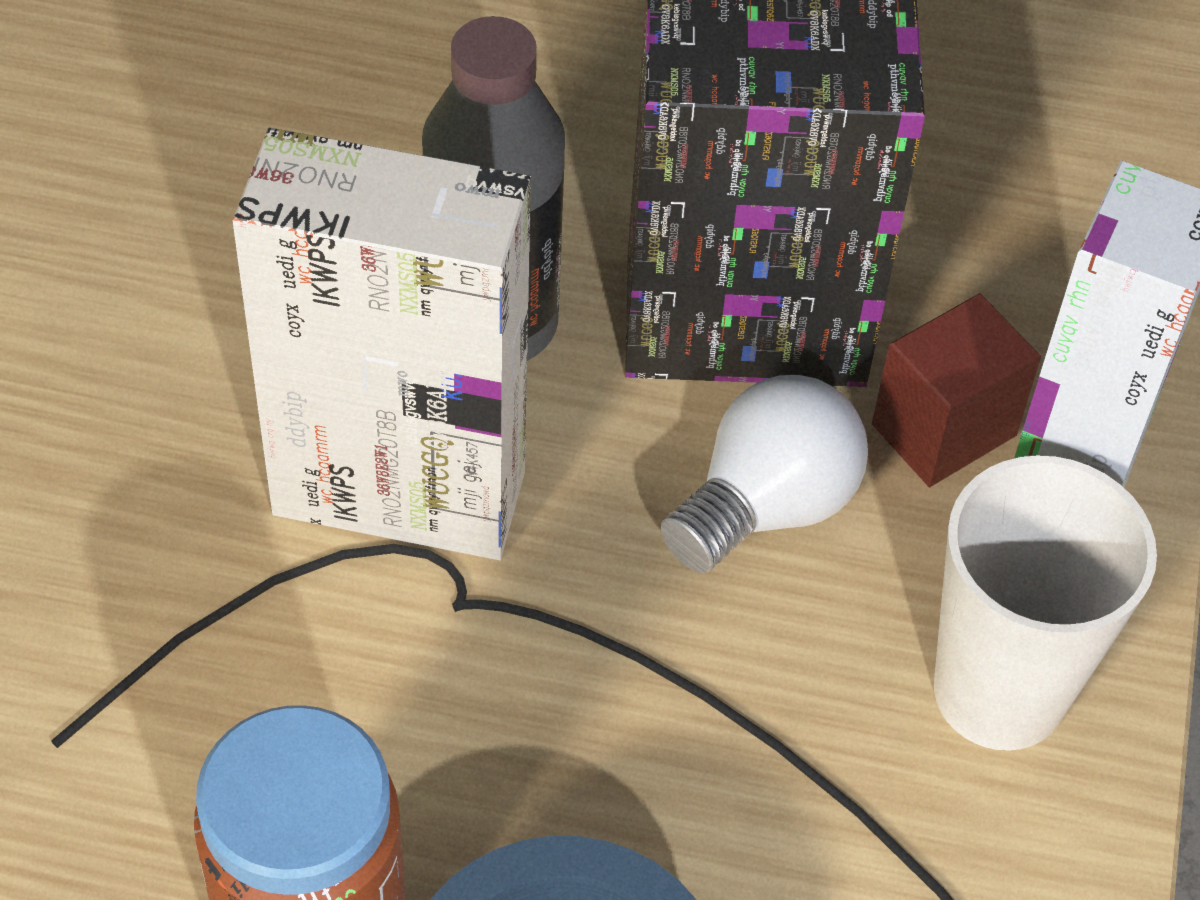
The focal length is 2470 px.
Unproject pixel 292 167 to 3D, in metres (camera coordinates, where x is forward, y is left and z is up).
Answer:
(0.801, 0.100, 0.092)

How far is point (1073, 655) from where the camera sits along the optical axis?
2.676 ft

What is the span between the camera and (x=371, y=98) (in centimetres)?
105.3

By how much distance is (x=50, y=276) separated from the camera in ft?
3.26

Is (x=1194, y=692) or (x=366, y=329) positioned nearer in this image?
(x=366, y=329)

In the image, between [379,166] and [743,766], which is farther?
[743,766]

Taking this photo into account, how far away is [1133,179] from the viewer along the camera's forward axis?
0.79m

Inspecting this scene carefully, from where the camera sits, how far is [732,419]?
91.1 centimetres

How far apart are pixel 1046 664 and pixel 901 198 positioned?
17.7cm

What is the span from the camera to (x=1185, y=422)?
97.3cm

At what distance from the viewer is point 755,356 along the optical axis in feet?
3.15

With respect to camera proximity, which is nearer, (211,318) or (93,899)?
(93,899)

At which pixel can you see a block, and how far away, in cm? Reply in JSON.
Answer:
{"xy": [954, 389], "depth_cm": 91.0}

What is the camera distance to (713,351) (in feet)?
3.15

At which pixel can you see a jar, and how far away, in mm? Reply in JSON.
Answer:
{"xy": [298, 811], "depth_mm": 723}

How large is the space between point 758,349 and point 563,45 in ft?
0.64

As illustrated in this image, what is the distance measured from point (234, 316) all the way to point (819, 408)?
0.800ft

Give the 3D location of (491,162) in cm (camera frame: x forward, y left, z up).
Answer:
(88.0, 3.9, 10.2)

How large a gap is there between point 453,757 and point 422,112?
1.004 ft
